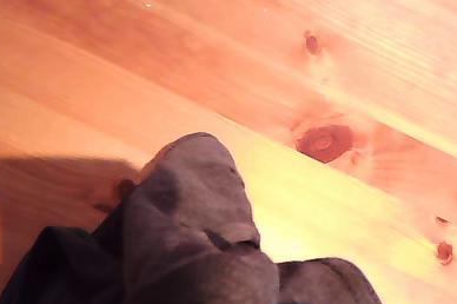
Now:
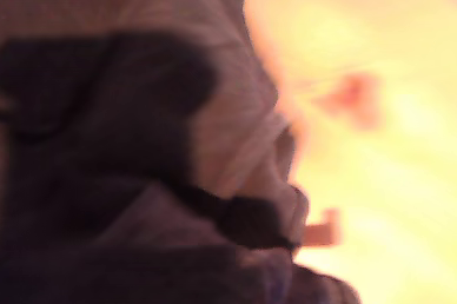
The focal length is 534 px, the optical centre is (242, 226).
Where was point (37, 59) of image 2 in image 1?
out of view
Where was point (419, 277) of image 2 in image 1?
out of view
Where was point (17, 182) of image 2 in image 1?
out of view
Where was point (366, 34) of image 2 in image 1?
[125, 148]
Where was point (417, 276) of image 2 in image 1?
out of view
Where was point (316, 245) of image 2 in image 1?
out of view
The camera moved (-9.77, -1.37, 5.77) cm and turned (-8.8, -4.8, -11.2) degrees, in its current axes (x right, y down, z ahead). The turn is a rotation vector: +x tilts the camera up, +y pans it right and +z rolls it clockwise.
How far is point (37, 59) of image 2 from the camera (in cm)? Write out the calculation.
Match in image 1: out of view, so can't triangulate
Estimated depth ≈ 26.1 cm
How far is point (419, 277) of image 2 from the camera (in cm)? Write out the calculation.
Match in image 1: out of view, so can't triangulate
Estimated depth ≈ 28.5 cm
